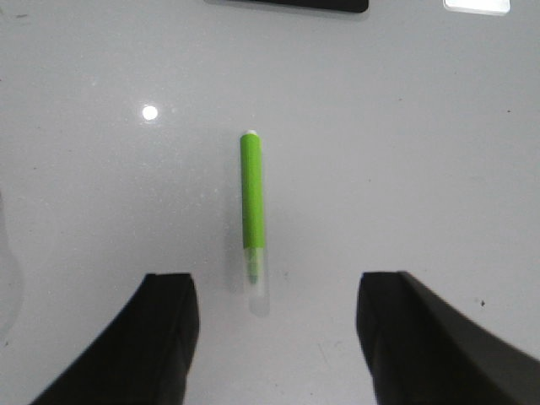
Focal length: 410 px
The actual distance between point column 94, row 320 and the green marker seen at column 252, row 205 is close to 5.5 inches.
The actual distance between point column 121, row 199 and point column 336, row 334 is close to 7.6 inches.
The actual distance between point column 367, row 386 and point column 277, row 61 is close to 10.9 inches.
